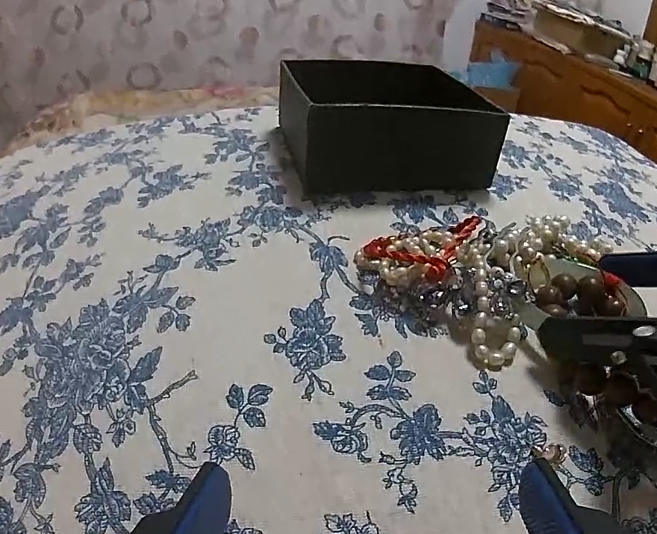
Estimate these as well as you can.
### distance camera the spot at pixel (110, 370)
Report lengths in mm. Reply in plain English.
165 mm from the camera.

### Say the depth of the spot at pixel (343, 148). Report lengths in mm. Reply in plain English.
I'd estimate 261 mm.

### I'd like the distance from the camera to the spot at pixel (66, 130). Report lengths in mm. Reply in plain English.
That's 1066 mm.

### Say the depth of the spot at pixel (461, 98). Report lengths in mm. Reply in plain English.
That's 323 mm.

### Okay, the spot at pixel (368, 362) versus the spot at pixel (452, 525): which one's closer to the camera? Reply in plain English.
That's the spot at pixel (452, 525).

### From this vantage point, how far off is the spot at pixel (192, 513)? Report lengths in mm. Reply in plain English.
Around 83 mm.

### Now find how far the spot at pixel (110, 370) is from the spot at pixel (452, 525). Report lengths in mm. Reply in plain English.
138 mm

